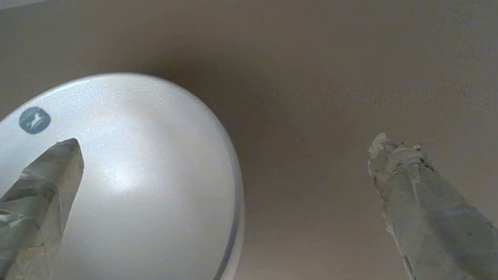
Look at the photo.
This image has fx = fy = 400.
Is point (13, 245) further back in the scene than the bowl at (134, 208)?
a: No b: Yes
Answer: a: No
As seen in the photo, which lies farther from the camera: point (148, 18) or point (139, 110)?
a: point (139, 110) b: point (148, 18)
Answer: b: point (148, 18)
How far would I have to move to get from point (226, 70) to the bowl at (134, 208) in a straight line?
a: 6.1 cm b: 10.8 cm
Answer: b: 10.8 cm
